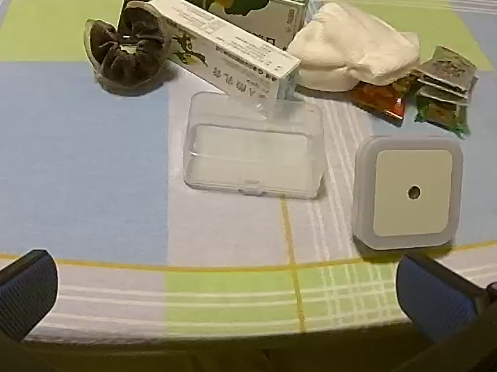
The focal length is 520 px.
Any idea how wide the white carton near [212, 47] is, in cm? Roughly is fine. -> I'd put it at 4 cm.
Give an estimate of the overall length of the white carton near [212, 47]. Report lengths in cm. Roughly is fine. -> 11 cm.
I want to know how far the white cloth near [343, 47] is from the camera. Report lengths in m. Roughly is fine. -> Its depth is about 0.37 m.
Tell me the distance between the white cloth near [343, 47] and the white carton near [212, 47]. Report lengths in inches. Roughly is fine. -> It comes to 4 in.
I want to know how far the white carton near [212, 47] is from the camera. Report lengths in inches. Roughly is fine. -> The white carton near [212, 47] sits about 14 in away.
